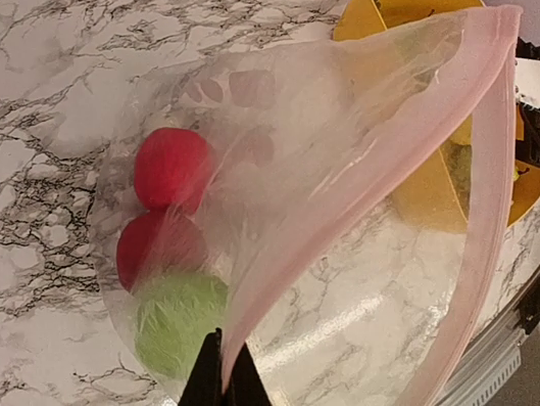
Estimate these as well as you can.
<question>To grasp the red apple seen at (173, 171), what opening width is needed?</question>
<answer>Roughly 6.5 centimeters.</answer>
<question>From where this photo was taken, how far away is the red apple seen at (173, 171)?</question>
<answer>Roughly 26.4 centimeters.</answer>
